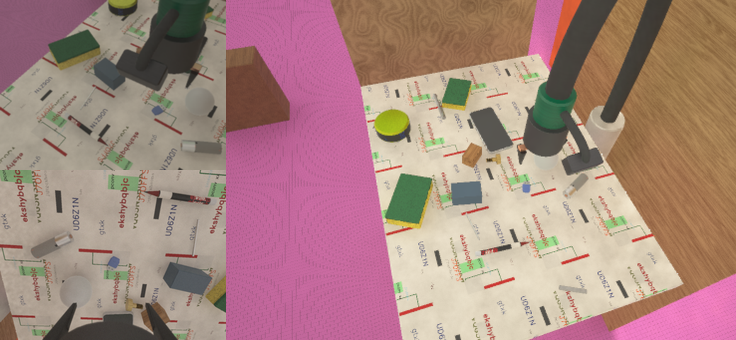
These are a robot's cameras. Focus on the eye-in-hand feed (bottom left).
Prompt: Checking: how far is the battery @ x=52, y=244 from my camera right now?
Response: 21.6 cm

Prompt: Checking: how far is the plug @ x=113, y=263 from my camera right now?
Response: 24.5 cm

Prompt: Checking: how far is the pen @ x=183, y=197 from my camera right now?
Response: 20.5 cm

